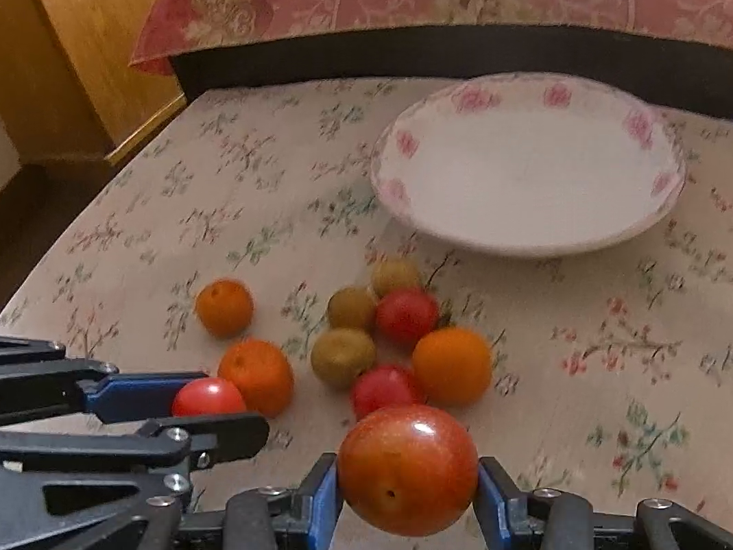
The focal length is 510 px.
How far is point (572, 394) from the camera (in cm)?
21.2
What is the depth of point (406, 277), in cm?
24.5
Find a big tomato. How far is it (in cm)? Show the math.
Location: (409, 470)
Edges: (337, 470), (477, 470)
Span in pixels = 477 - 337 = 140 px
Actual span ≈ 3.6 cm
Distance = focal length × actual span / span in pixels = 510 × 3.6 / 140 = 13.1 cm
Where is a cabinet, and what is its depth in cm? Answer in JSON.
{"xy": [86, 10], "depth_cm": 58.0}
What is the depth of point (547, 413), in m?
0.210
